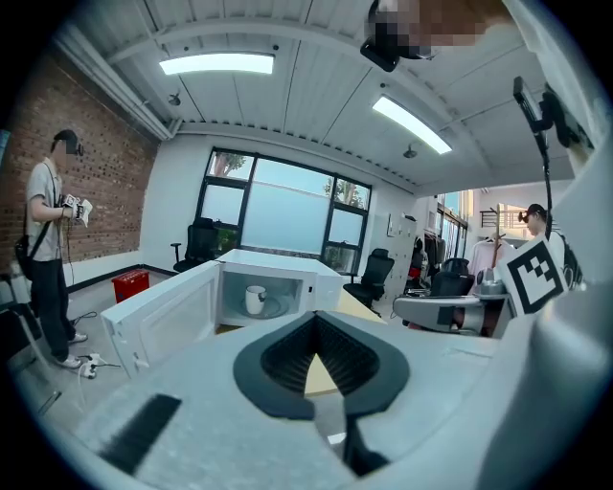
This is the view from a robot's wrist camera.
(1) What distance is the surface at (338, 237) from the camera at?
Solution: 300cm.
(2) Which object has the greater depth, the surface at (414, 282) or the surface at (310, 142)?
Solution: The surface at (414, 282).
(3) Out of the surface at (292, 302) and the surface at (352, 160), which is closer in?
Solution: The surface at (292, 302).
